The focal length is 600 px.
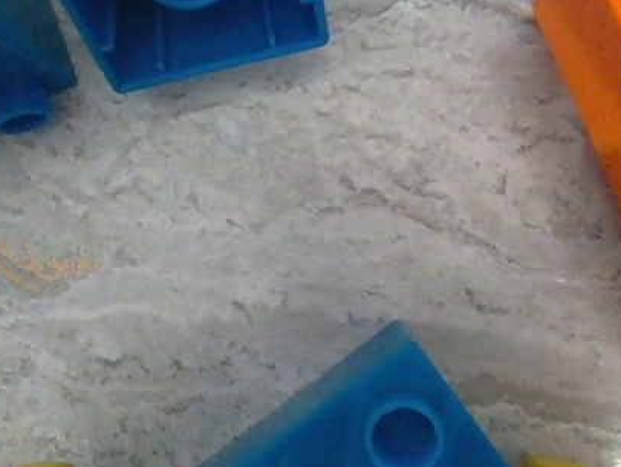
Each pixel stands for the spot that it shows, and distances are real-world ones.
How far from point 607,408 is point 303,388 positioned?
0.05 meters

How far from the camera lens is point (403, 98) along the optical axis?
9.4cm

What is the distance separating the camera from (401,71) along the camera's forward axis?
0.308ft

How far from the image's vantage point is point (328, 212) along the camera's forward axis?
94 millimetres

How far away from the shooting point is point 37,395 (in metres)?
0.10

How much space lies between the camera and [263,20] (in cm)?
8.3

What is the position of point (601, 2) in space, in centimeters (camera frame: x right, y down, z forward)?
(3.4, -2.7, 7.2)

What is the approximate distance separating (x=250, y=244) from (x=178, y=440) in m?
0.03

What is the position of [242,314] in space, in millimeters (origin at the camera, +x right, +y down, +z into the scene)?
(-11, 13, 95)

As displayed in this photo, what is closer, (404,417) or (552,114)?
(404,417)

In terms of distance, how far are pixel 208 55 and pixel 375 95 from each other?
0.03 meters

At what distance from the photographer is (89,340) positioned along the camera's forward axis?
3.78 inches

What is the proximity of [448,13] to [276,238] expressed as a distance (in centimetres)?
4.3

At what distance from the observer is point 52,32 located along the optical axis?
9.2 centimetres

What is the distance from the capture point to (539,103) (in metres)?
0.09

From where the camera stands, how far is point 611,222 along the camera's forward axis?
0.09 metres

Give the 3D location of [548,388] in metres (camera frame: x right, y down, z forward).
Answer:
(0.037, 0.024, 0.093)

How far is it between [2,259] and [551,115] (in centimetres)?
9.0

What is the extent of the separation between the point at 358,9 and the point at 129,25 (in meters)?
0.04

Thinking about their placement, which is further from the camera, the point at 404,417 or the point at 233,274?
the point at 233,274
